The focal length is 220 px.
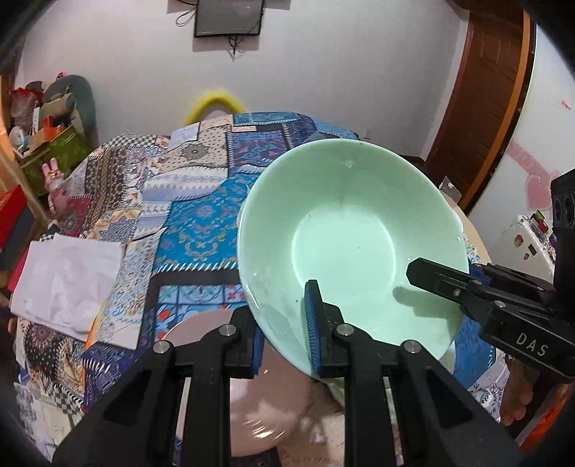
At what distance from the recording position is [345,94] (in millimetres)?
1417

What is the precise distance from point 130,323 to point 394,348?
0.330m

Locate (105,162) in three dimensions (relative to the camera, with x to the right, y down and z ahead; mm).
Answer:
(-690, -261, 587)

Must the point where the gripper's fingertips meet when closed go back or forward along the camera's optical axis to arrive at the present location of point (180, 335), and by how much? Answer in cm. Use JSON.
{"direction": "forward", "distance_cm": 6.3}

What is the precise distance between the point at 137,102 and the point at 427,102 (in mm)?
2477

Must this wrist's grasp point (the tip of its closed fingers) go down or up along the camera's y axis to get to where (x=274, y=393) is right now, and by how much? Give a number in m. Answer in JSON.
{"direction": "down", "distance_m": 0.143}

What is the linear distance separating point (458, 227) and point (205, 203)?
40.4cm

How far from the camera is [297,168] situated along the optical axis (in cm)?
12.6

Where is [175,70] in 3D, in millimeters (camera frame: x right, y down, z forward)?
(-704, -1012, 973)

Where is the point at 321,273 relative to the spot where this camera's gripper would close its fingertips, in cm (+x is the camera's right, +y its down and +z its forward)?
(2.2, -0.8, 0.9)

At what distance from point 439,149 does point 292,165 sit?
2431 millimetres

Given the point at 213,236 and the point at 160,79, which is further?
the point at 160,79

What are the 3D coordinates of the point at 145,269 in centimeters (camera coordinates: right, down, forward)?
(-25.2, 6.5, 32.6)

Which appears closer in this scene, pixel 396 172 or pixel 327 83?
pixel 396 172

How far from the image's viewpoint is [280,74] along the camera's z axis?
1.204 meters

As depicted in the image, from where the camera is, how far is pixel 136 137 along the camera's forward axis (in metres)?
0.672

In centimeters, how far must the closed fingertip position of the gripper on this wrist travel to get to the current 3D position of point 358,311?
4.9

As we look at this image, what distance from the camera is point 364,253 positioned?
0.149 meters

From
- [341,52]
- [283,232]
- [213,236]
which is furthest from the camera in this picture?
[341,52]

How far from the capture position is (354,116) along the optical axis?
1583mm

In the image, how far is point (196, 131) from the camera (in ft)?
2.326

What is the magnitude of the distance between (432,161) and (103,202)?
2672mm

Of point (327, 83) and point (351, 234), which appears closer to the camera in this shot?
point (351, 234)

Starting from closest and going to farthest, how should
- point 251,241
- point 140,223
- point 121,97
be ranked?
point 251,241 → point 140,223 → point 121,97

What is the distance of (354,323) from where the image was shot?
12.7 cm

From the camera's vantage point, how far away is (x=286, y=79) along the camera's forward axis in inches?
48.92

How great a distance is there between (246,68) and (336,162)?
1.435 metres
